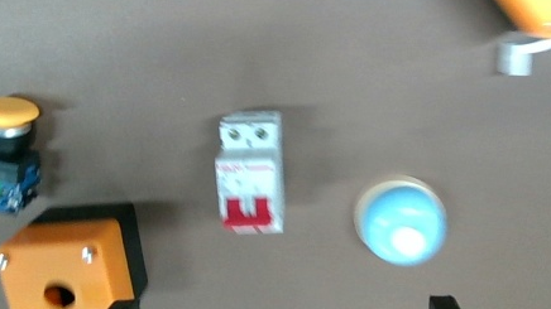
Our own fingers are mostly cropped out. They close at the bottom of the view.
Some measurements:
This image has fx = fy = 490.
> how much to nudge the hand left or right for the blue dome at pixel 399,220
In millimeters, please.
70 to the right
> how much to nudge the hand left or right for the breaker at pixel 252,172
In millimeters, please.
28 to the left
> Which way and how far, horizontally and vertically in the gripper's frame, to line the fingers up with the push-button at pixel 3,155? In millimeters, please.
204 to the left; 22 up
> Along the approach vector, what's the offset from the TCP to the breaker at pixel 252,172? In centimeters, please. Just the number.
14
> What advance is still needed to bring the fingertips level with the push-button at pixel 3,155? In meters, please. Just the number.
0.18
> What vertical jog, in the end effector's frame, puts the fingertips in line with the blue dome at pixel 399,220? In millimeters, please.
24 down
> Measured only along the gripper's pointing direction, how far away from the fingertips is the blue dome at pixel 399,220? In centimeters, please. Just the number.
17
